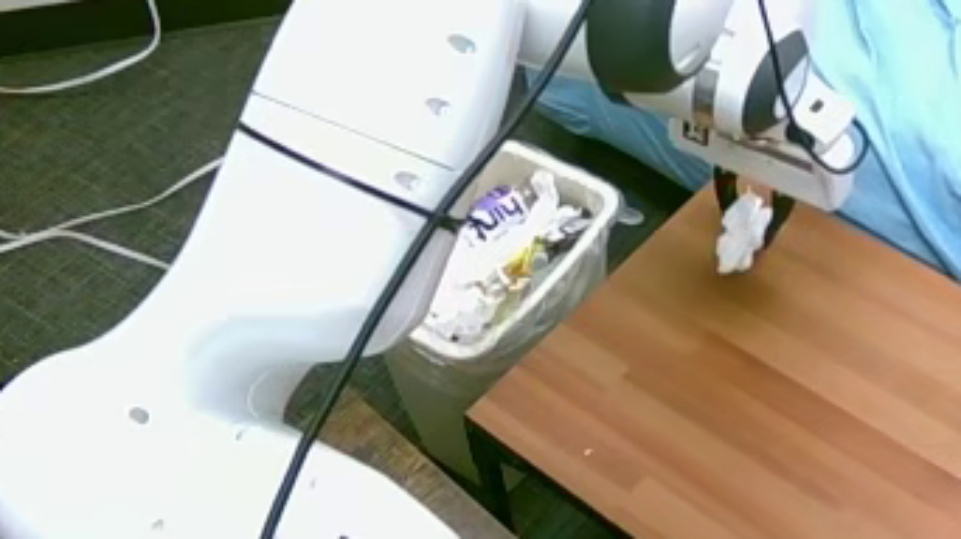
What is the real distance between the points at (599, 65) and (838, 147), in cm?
54.6
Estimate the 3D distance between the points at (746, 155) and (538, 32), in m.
0.58
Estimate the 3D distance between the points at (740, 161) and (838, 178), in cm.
11.1
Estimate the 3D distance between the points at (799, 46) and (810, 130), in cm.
10.9
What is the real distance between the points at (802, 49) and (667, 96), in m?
0.41
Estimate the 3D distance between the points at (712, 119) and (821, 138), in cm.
13.3
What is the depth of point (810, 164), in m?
1.06
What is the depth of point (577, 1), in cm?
52.9
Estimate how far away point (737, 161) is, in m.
1.12
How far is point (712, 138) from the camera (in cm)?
112.2
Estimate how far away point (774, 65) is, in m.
0.91
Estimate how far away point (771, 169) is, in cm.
109.7
